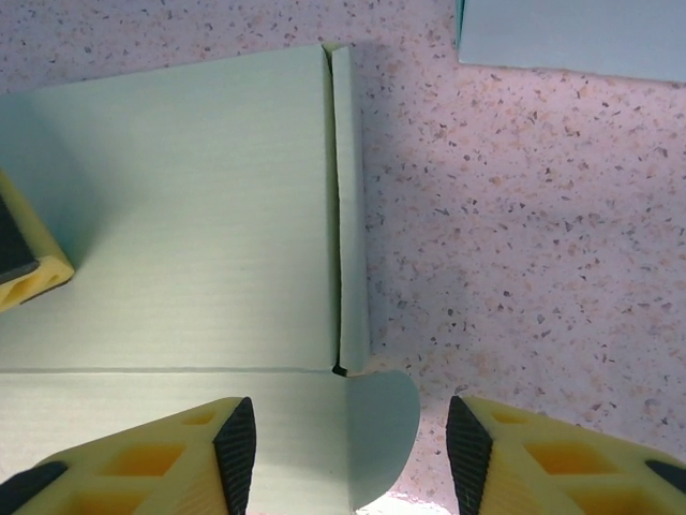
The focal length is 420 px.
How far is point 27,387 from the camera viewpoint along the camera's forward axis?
144 millimetres

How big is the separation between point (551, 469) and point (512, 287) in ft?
0.29

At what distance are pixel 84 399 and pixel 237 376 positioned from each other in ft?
0.18

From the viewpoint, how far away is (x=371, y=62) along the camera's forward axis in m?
0.17

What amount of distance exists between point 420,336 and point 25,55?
0.23m

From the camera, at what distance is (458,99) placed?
163mm

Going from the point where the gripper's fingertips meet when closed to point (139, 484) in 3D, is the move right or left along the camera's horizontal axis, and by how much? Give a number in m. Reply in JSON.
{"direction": "left", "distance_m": 0.030}

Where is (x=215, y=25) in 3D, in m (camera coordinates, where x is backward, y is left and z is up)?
(-0.188, 0.058, 0.107)

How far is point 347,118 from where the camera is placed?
142 mm

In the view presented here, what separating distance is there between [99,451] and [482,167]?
0.477 ft

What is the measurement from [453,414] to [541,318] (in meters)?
0.08

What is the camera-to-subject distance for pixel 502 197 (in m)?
0.16

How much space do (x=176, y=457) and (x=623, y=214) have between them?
0.16 metres

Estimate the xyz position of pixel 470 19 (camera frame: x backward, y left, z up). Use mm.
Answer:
(-140, -42, 82)

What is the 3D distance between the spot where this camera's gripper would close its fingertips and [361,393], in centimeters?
3.7

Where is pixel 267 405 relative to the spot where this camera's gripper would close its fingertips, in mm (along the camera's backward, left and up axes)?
(-34, 25, -9)

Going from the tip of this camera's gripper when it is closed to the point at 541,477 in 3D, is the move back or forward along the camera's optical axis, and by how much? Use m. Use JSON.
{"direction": "back", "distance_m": 0.035}

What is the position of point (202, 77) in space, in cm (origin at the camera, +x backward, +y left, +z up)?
(-15.1, 5.2, 6.7)

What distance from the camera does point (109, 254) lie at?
145mm

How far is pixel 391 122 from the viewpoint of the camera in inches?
6.57

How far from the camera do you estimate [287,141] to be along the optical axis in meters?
0.14

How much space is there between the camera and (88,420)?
0.456 ft

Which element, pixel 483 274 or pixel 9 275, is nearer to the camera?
pixel 9 275

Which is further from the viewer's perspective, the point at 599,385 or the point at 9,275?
the point at 599,385
